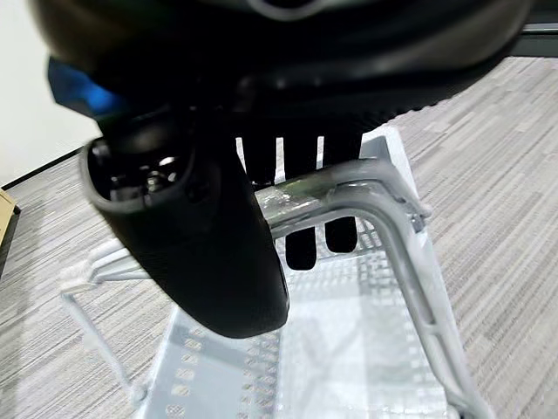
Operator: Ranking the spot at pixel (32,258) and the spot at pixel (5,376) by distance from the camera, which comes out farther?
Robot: When the spot at pixel (32,258) and the spot at pixel (5,376) are compared by camera distance, the farther is the spot at pixel (32,258).
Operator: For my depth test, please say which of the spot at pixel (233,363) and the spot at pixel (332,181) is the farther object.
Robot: Between the spot at pixel (233,363) and the spot at pixel (332,181), the more distant from the lens is the spot at pixel (233,363).
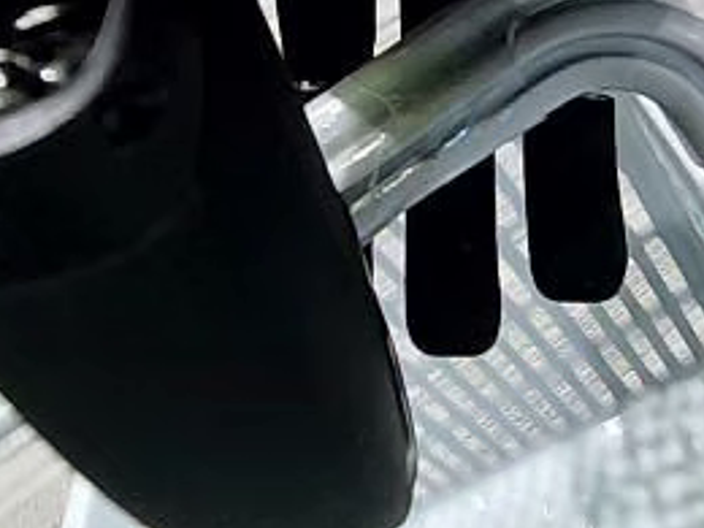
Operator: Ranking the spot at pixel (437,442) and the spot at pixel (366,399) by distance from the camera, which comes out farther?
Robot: When the spot at pixel (437,442) and the spot at pixel (366,399) are compared by camera distance, the farther is the spot at pixel (437,442).
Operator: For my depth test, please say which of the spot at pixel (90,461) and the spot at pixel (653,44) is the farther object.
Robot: Between the spot at pixel (90,461) and the spot at pixel (653,44), the more distant from the lens is the spot at pixel (653,44).
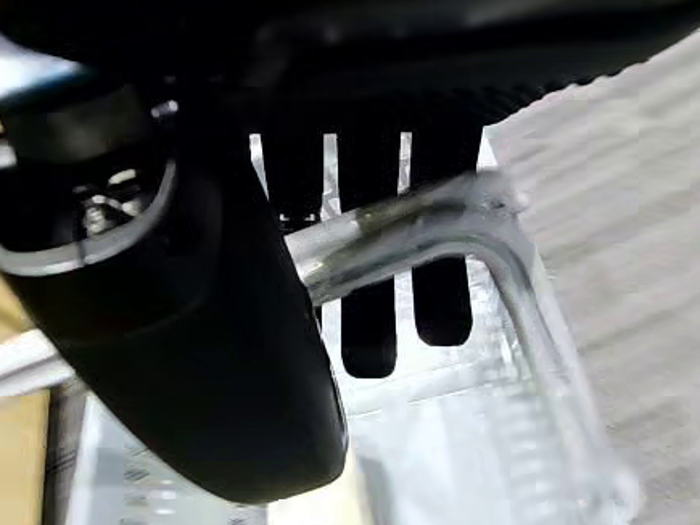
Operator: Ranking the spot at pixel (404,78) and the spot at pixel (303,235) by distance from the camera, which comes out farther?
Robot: When the spot at pixel (404,78) and the spot at pixel (303,235) are compared by camera distance, the farther is the spot at pixel (303,235).
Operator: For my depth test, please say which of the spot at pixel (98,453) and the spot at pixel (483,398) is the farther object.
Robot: Between the spot at pixel (98,453) and the spot at pixel (483,398), the more distant from the lens is the spot at pixel (483,398).
